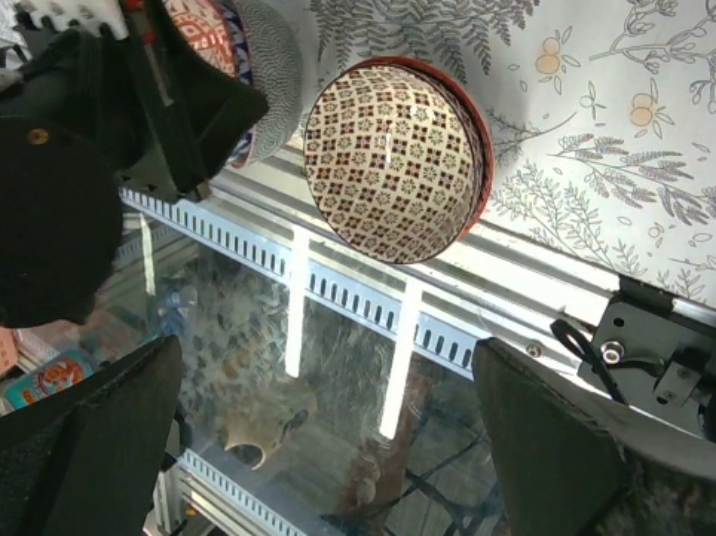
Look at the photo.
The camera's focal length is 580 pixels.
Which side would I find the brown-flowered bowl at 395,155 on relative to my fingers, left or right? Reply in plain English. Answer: My answer: right.
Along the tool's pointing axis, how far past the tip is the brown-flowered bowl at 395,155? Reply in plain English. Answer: Close to 159 mm.
